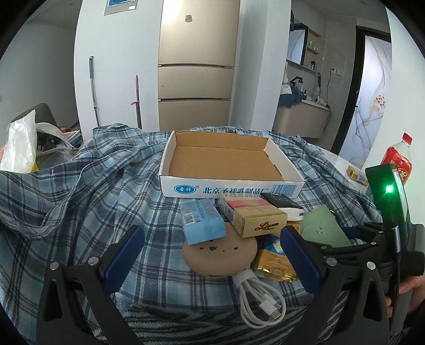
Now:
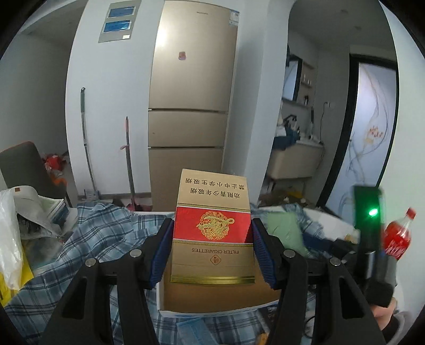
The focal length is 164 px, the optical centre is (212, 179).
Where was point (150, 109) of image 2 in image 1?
[159, 65]
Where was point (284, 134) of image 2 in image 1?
[290, 92]
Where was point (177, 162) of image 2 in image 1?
[186, 113]
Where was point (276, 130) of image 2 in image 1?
[282, 87]
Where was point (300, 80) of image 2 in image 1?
[306, 46]
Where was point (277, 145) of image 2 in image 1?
[283, 102]
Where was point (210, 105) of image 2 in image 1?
[217, 60]
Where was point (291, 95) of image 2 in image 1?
[299, 60]
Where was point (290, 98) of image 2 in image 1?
[297, 62]
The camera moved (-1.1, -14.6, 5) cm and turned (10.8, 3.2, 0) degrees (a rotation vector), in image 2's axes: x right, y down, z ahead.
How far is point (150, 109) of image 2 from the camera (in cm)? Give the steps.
Match in image 1: (159, 65)
Lens distortion: too large to triangulate
Estimated depth ≈ 88.6 cm
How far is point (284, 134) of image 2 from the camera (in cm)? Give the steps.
Match in image 1: (290, 92)
Lens distortion: too large to triangulate
Estimated depth ≈ 134.1 cm
